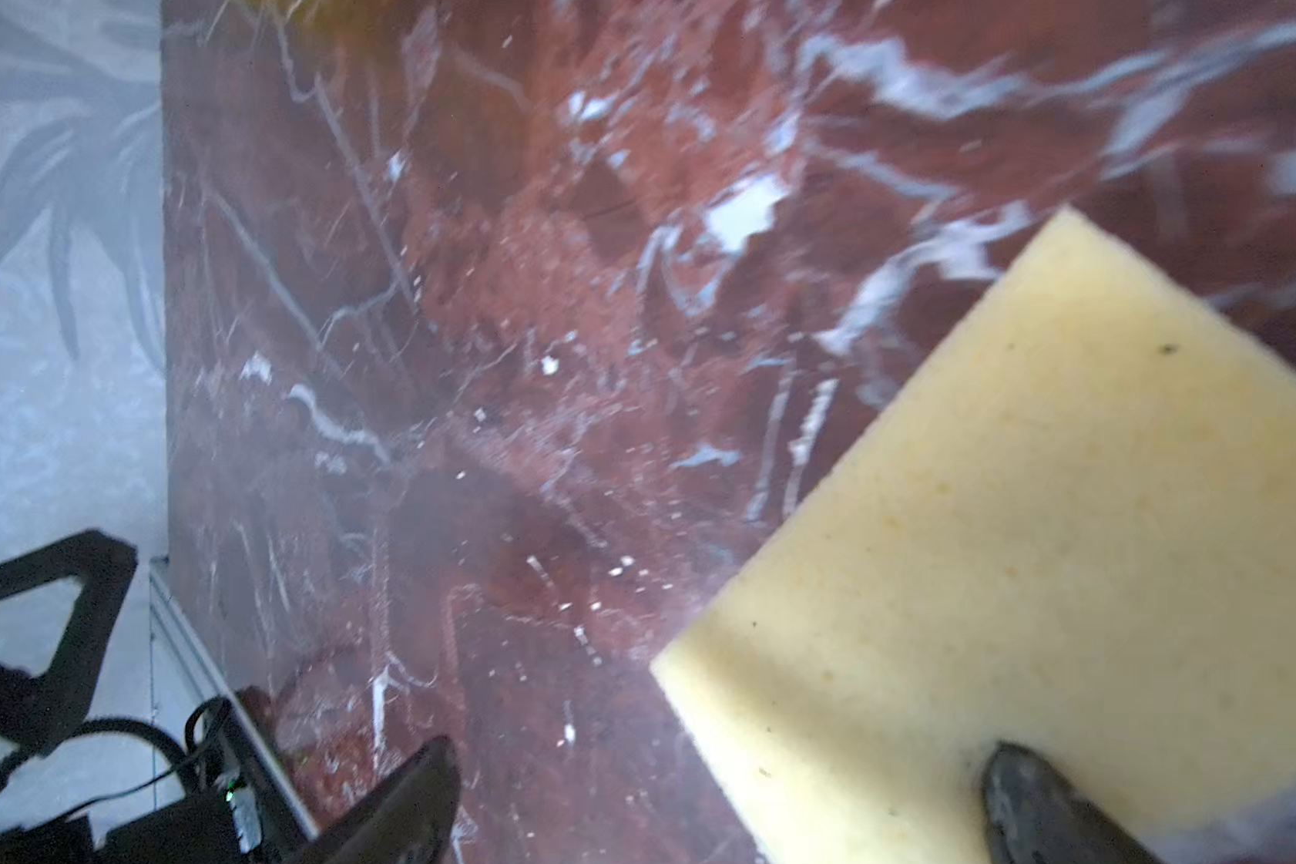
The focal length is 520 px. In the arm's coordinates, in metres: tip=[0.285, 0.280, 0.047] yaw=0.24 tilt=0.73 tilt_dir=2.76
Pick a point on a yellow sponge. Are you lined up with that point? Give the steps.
Yellow sponge: pixel (1076, 559)
Spot straight below the gripper: (752, 722)
Error right in the image ≈ 0.053 m
Error up in the image ≈ 0.037 m
Image right, in the arm's axes = (cos(yaw), sin(yaw)) = (cos(0.24), sin(0.24)) = (0.971, 0.238)
Image up, in the arm's axes = (-sin(yaw), cos(yaw)) = (-0.238, 0.971)
Move = error right × image right + error up × image up = 0.053 × (0.971, 0.238) + 0.037 × (-0.238, 0.971) = (0.043, 0.049) m
Target = tip + move = (0.285, 0.280) + (0.043, 0.049) = (0.328, 0.329) m
Length of the move = √(0.043² + 0.049²) = 0.065 m
Lined up (within 0.02 m)? 0.065 ≥ 0.02, so no
